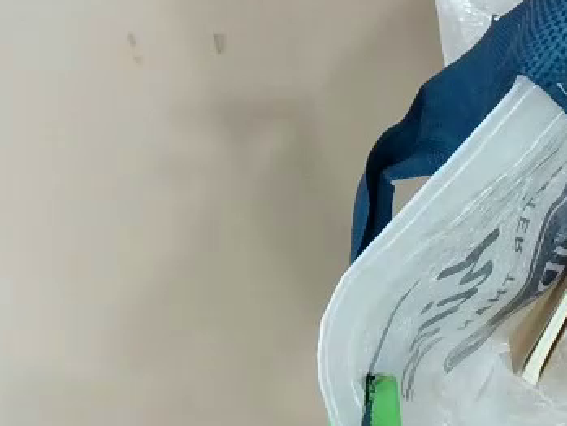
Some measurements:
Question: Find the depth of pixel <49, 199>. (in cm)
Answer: 37.4

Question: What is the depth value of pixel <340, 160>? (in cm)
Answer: 36.1

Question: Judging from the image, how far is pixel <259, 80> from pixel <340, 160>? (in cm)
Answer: 7.0

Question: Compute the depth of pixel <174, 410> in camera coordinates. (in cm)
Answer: 38.9

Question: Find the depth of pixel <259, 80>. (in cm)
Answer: 35.6

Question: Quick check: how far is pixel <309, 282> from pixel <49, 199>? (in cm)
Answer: 18.1

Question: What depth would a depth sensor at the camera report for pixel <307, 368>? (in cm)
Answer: 38.0

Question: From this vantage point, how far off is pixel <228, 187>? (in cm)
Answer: 36.6

